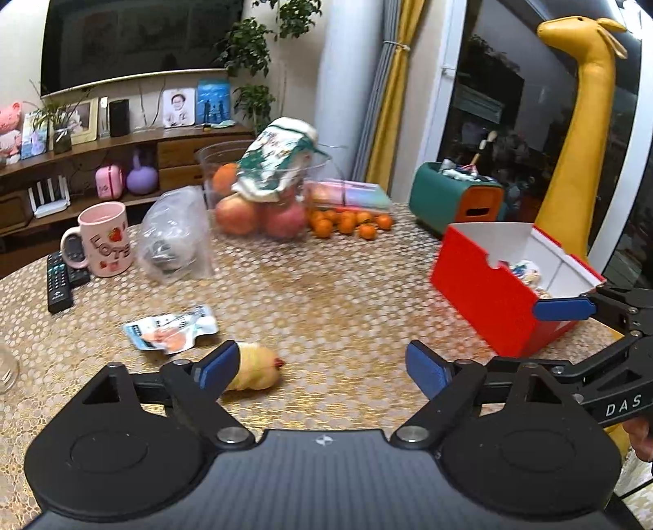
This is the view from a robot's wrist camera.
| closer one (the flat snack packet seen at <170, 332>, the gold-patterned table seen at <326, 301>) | flat snack packet |
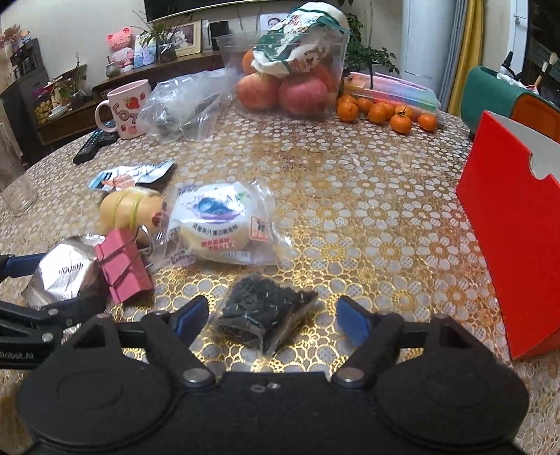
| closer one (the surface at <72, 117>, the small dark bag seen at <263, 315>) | small dark bag seen at <263, 315> |
